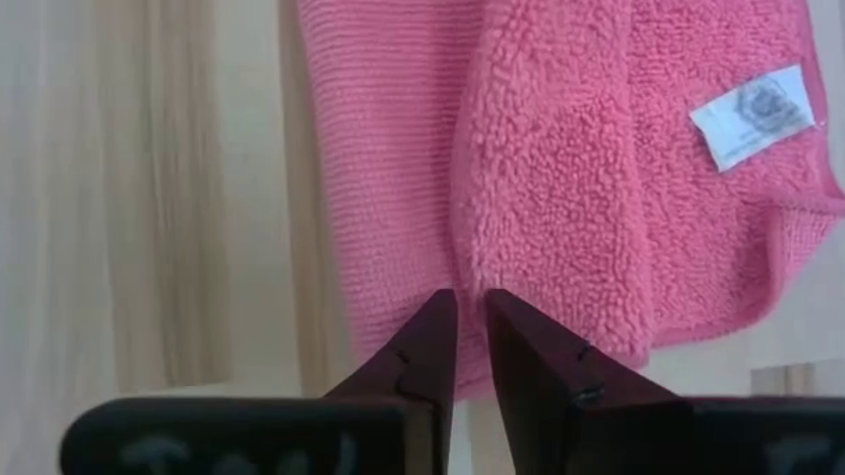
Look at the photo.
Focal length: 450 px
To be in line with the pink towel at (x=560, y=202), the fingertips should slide 24 mm to the right.
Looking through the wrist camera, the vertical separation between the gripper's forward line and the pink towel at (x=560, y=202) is 20 mm up.
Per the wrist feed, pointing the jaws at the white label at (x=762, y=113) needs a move up.
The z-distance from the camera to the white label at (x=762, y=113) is 137 mm.
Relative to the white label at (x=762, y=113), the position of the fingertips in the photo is lower.
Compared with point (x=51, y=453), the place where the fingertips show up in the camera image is higher.
